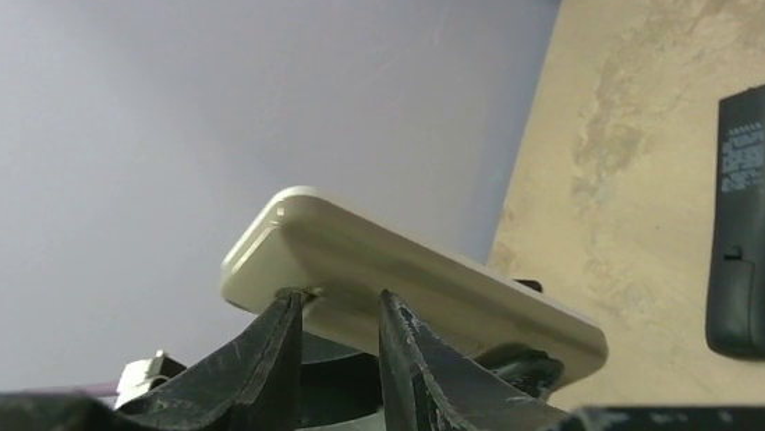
Should the end effector go left or right so it's aligned with the black remote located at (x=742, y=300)?
Answer: right
How far is the black remote in front of your fingers, counting only the gripper's forward direction in metres?
Answer: approximately 0.109 m
